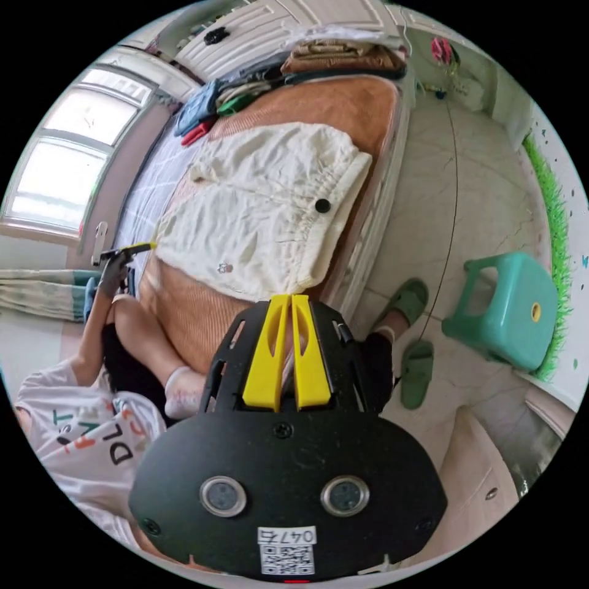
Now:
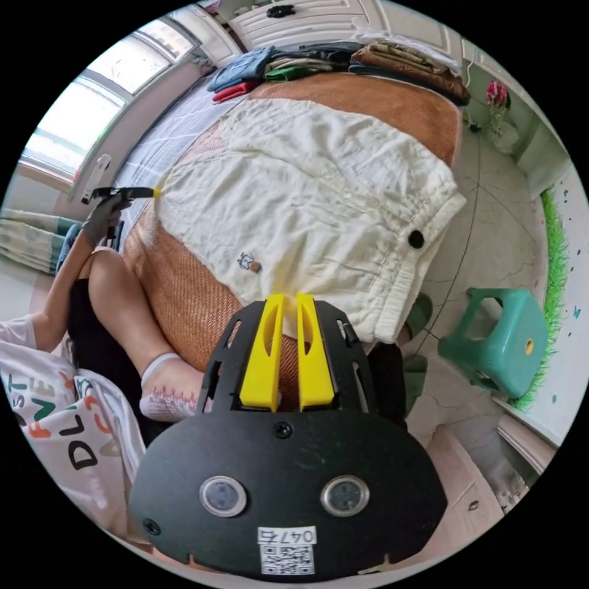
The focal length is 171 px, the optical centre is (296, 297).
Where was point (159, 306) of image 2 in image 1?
[172, 334]
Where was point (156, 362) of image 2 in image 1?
[173, 375]
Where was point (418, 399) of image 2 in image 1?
[430, 384]
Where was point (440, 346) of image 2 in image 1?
[444, 328]
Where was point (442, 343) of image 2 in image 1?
[445, 325]
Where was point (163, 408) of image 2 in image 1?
[180, 406]
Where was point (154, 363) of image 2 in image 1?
[172, 375]
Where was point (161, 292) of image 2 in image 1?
[172, 323]
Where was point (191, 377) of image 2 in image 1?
[196, 381]
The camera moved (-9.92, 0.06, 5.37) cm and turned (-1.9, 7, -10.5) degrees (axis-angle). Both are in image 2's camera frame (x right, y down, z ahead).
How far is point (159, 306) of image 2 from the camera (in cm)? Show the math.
In image 1: (172, 334)
Lens distortion: too large to triangulate
Estimated depth ~ 25.8 cm
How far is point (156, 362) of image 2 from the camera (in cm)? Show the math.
In image 1: (173, 375)
Lens distortion: too large to triangulate
Estimated depth ~ 20.2 cm
